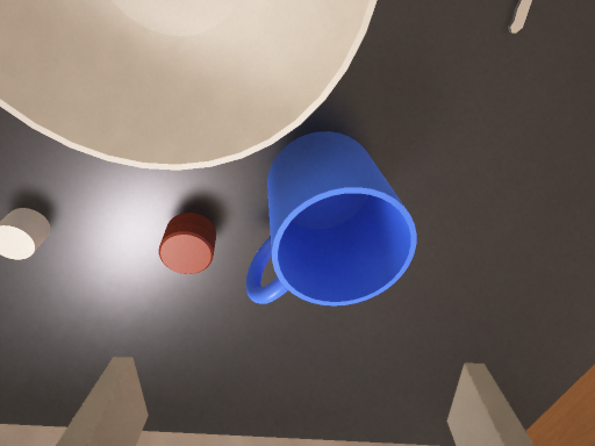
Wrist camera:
Tell me how far it is between the mug at [334, 229] and the cylinder at [188, 243]. (in centimetres)
10.2 cm.
What is the distance between the camera and the point at [90, 231]? (in centimetres)
26.0 cm.
How much further from the camera does the mug at [334, 229] appear to be than the point at [393, 98]? (in centimetres)
3.9 cm.
Checking: how far is the cylinder at [188, 243] from my camera right now? (in centimetres)
24.2 cm.
ok so the point at [85, 301] and the point at [501, 299], which one is further away from the camera in this shot
The point at [501, 299].
The point at [510, 236] or the point at [545, 383]: which one is nearer the camera?
The point at [510, 236].
What distance is the point at [255, 66] from the camera at? (in centimetres)
19.6 cm.
